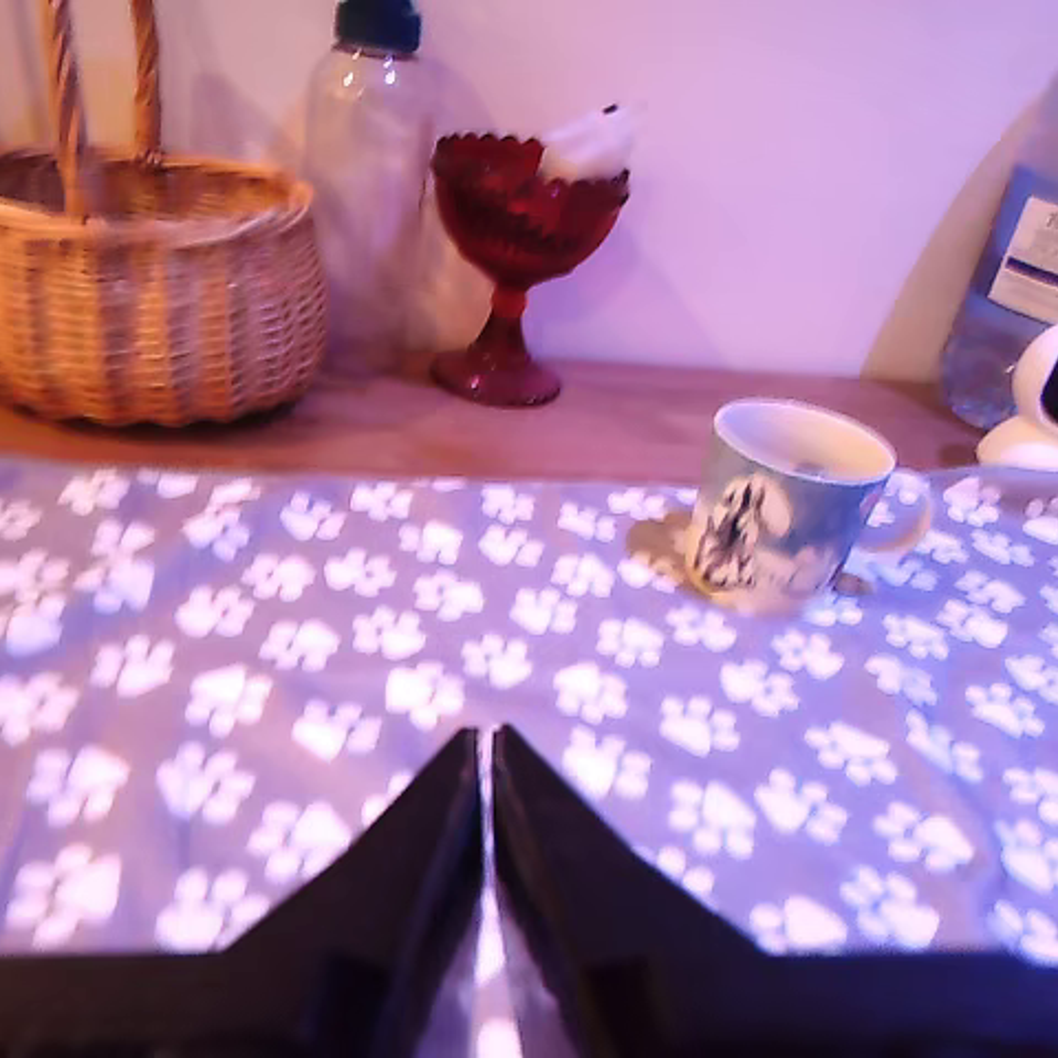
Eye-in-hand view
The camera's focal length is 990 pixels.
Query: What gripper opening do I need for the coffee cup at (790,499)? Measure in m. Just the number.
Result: 0.074
